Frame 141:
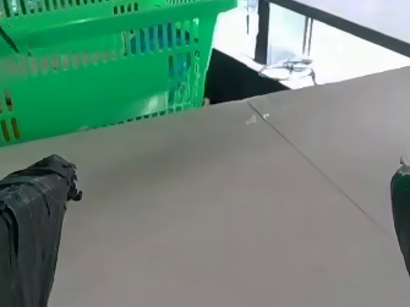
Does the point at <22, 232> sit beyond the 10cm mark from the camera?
No
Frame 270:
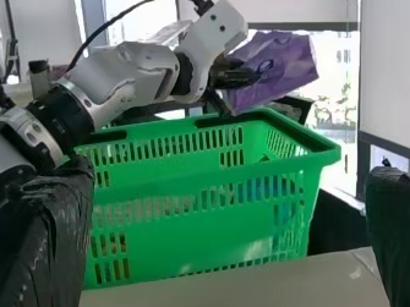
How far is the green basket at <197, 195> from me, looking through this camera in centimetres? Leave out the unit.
58.1
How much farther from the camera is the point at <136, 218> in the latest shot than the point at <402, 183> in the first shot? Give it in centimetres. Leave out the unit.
48.1
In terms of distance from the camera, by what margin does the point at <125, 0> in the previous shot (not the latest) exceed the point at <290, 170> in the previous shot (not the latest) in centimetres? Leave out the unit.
30.7
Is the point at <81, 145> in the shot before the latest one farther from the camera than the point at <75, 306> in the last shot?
Yes
